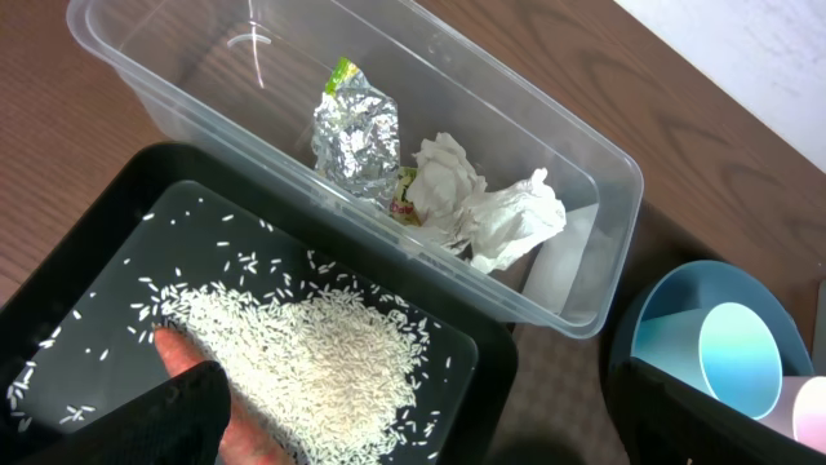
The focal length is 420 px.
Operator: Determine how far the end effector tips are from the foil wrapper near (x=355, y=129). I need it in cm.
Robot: 22.2 centimeters
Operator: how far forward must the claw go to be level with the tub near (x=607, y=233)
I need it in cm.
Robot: 18.2 centimeters
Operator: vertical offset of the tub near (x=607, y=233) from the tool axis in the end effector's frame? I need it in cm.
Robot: 5.1 centimeters down
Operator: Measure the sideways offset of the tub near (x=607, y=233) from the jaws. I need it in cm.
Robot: 12.9 centimeters right
